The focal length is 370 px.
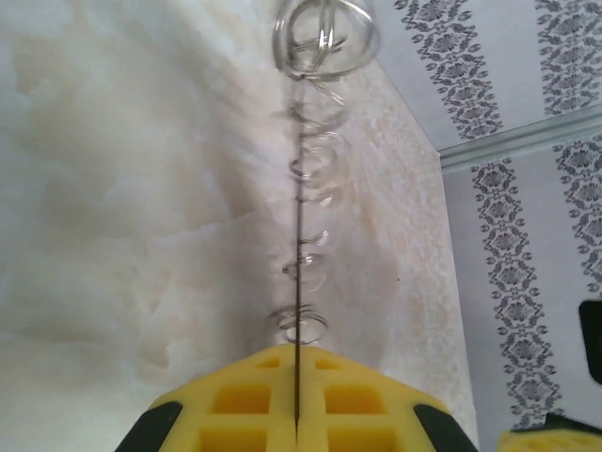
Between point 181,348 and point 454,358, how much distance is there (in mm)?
444

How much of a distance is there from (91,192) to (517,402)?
67.5cm

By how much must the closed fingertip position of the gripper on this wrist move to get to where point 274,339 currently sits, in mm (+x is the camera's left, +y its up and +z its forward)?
(11, -22, 96)

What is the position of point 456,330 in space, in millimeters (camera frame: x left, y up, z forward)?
(-229, -142, 519)

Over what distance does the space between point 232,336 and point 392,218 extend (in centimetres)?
25.5

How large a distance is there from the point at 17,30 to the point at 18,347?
0.316 feet

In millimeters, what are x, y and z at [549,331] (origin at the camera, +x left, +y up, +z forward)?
(-400, -161, 573)

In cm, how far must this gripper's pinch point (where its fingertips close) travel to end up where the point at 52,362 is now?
7.2

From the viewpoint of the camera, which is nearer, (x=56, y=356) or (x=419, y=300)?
(x=56, y=356)

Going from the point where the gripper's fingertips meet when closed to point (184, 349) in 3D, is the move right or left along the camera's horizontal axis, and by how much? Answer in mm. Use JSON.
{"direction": "left", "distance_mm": 44}

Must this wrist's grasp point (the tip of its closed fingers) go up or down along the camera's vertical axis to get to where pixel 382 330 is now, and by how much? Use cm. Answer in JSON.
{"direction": "down", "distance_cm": 5.0}

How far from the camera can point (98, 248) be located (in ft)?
0.404

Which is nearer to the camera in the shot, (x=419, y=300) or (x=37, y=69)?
(x=37, y=69)

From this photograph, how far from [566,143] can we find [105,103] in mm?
729

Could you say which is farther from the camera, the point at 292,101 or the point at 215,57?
the point at 292,101

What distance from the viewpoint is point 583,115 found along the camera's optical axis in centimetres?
59.9

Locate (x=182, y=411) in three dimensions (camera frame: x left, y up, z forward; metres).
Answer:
(0.019, -0.031, 0.062)

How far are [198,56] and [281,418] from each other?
174 millimetres

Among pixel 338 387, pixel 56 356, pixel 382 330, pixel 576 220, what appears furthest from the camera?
pixel 576 220

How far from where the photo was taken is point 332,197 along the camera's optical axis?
0.904 ft

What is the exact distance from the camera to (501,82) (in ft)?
1.774

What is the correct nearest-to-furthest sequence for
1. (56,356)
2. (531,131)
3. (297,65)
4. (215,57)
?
(56,356), (215,57), (297,65), (531,131)

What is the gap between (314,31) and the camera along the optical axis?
30.5 cm

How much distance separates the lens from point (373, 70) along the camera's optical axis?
16.51 inches

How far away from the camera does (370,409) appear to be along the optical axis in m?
0.073

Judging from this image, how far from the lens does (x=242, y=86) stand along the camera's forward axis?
20.7 cm

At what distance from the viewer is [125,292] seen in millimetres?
128
